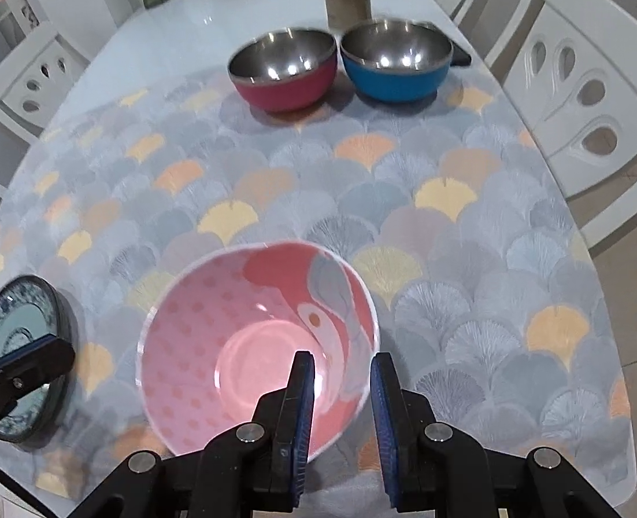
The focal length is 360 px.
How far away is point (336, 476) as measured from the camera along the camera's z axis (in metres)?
0.200

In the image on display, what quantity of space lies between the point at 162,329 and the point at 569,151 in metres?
0.444

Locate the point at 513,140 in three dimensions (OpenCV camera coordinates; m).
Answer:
(0.196, -0.123, 0.308)

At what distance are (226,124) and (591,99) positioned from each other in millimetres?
425

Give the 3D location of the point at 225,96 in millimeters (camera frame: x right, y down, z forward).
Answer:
(-119, -205, 407)

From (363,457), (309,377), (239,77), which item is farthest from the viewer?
(239,77)

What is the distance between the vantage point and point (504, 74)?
0.455 meters

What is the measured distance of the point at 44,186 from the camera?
1.318ft

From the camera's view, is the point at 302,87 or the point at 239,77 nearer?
the point at 302,87

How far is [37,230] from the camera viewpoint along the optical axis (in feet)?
1.177

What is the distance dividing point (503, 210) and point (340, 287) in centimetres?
17.6

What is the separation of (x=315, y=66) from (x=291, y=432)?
0.323m

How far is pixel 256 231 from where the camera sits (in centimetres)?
30.0

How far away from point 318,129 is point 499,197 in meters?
0.191

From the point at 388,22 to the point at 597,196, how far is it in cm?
30.6

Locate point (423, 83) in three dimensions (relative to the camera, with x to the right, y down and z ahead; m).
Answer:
(0.100, -0.174, 0.308)

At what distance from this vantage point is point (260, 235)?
297mm

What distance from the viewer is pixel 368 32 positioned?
1.140ft

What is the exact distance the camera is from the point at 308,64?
36.7 cm

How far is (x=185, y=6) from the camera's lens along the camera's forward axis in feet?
2.307

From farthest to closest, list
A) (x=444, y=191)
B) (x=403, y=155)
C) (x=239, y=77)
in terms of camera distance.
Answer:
(x=239, y=77) > (x=403, y=155) > (x=444, y=191)

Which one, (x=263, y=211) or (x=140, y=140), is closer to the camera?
(x=263, y=211)
